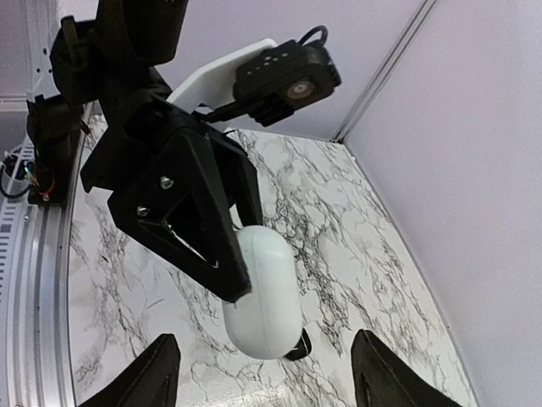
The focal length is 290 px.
Question: Relative to the camera, is the surface at (x=488, y=41) farther off than the surface at (x=174, y=322)?
Answer: yes

Question: In this photo, does the surface at (x=445, y=55) lie less than 1 meter from the point the shot was taken from?
Answer: yes

Question: camera to the surface at (x=444, y=365) distance pls
Use meters.
Answer: 0.465 meters

Question: What's the depth to the surface at (x=18, y=115)? Use meters.
Answer: 0.449 meters

